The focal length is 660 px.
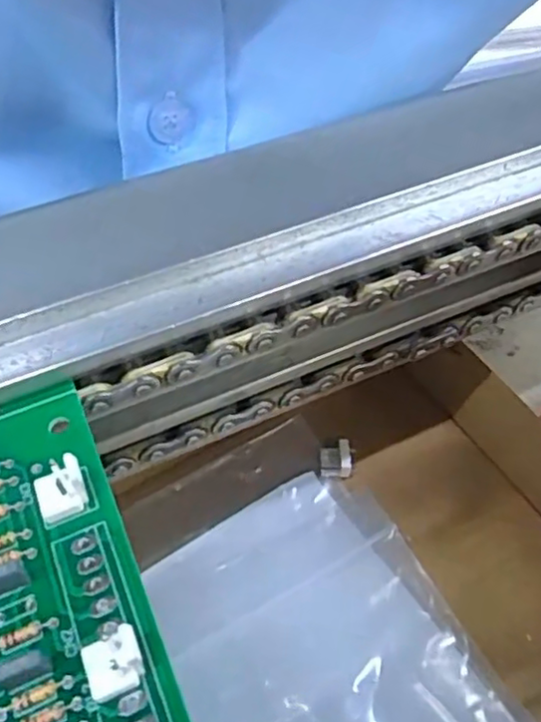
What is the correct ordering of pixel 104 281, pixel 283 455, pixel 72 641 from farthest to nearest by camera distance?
pixel 283 455 → pixel 104 281 → pixel 72 641

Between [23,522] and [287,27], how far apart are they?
0.131m

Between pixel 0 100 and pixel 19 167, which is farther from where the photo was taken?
pixel 19 167

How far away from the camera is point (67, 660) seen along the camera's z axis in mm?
105

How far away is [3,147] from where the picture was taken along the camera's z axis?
18.4 centimetres

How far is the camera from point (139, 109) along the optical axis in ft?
0.530

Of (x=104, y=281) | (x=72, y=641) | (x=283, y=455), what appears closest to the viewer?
(x=72, y=641)

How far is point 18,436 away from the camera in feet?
0.425

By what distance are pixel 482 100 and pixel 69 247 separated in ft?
0.386

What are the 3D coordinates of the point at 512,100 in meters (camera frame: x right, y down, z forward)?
(0.067, -0.072, 0.177)

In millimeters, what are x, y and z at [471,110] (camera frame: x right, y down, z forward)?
(55, -68, 175)

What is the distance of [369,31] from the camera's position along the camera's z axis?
0.548 feet

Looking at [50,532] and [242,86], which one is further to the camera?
[242,86]

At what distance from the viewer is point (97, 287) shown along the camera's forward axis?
0.442ft

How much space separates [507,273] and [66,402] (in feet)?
0.397

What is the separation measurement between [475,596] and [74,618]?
13.8 centimetres

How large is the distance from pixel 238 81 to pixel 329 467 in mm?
129

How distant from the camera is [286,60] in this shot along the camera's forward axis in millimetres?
168

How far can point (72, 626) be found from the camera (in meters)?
0.108

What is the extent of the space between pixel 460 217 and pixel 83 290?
88 millimetres

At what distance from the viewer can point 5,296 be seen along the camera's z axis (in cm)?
13.4

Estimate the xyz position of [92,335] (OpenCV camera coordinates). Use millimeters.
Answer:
(-37, -5, 136)

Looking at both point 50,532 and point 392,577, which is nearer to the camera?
point 50,532
